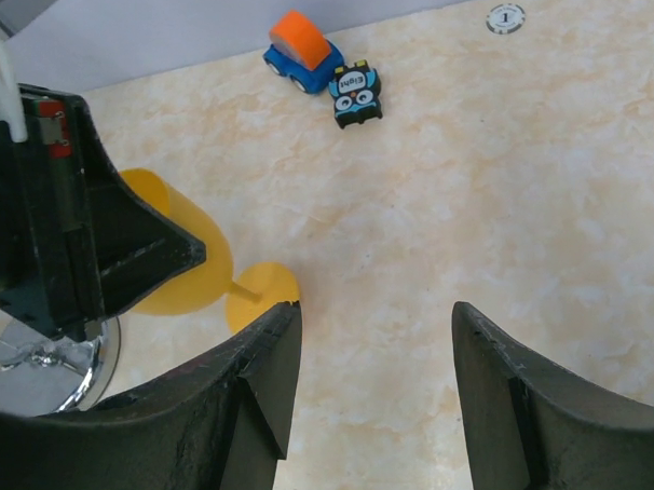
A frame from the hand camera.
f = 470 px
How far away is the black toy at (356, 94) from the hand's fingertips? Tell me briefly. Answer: approx 38.7 cm
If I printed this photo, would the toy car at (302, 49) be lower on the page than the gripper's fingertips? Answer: No.
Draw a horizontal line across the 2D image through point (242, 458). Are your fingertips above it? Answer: Yes.
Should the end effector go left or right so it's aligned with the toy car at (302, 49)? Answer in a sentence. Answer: That's left.
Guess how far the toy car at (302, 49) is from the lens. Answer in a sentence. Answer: I'd estimate 47.5 cm.
